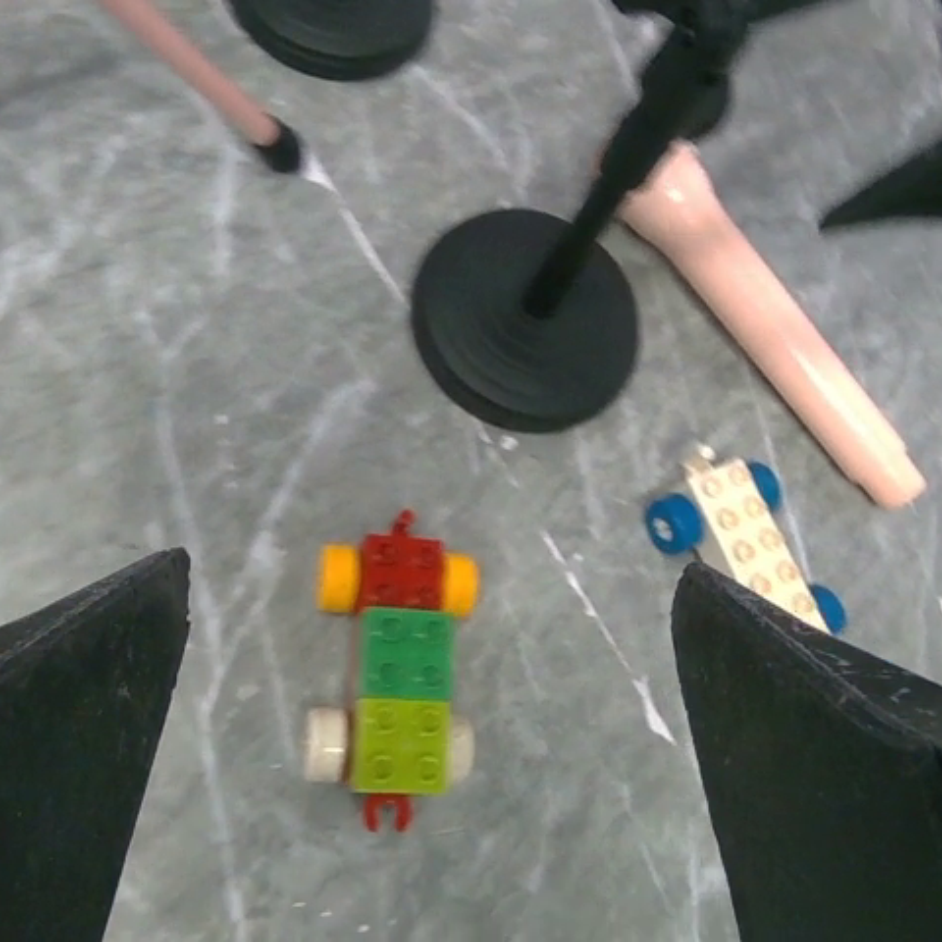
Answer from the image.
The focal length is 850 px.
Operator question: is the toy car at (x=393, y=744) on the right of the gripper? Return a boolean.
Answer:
false
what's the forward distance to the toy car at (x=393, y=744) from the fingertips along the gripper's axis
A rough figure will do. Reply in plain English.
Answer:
The fingertips would draw level with the toy car at (x=393, y=744) after a forward move of 32 mm.
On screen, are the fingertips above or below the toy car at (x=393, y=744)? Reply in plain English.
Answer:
In the image, the fingertips are above the toy car at (x=393, y=744).
